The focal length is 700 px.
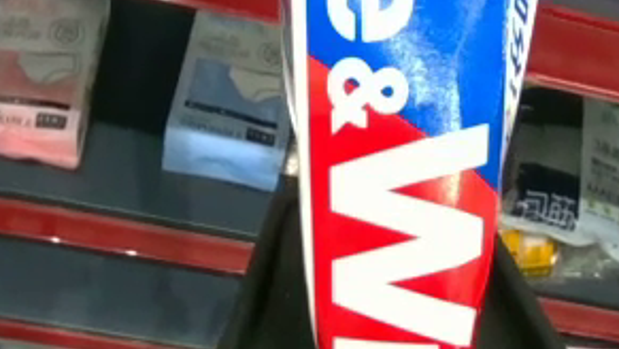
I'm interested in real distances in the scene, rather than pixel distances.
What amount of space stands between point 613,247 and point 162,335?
0.650 m

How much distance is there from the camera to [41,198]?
693 mm

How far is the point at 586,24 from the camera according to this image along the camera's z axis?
1.138 feet

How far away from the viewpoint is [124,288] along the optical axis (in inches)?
41.32

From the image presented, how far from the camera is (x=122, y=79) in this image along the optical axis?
29.68 inches

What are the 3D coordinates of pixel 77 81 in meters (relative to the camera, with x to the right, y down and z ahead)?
(-0.232, -0.091, 0.705)

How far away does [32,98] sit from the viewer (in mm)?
693

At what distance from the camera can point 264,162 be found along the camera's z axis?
0.715 meters

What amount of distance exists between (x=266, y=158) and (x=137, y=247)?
164mm

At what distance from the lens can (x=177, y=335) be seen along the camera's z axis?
1043 mm

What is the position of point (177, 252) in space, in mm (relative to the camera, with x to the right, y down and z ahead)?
(-139, 82, 727)

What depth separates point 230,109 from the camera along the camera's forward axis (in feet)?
2.366

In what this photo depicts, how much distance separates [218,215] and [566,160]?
359 millimetres

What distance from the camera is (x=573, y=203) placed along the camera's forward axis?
2.265ft

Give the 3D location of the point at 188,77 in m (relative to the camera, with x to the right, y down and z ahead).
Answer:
(-0.125, -0.097, 0.723)

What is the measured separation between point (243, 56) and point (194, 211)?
171 millimetres
